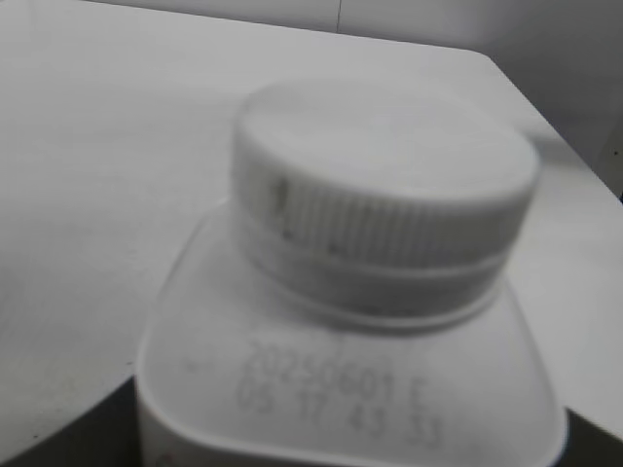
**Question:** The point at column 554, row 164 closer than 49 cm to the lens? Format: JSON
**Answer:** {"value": true}

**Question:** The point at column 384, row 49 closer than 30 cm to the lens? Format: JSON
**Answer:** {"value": false}

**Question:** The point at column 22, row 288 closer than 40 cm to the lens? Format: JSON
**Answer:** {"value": true}

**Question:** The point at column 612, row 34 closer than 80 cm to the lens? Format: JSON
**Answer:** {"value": true}

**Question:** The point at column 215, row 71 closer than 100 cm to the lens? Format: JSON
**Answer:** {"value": true}

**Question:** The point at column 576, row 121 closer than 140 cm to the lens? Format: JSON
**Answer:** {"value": true}

